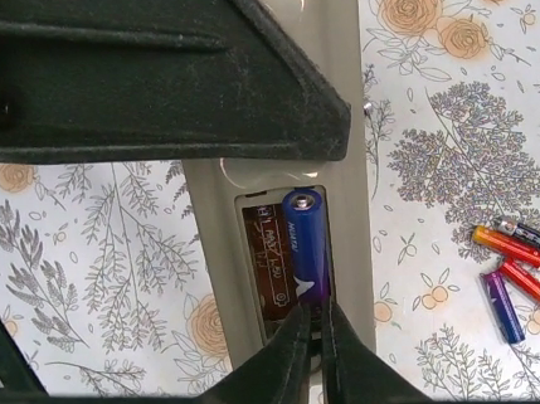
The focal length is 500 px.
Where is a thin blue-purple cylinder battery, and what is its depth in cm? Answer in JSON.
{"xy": [492, 280], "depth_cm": 28.8}
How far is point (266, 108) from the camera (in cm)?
10.8
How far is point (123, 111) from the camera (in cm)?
10.2
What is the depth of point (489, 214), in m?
0.302
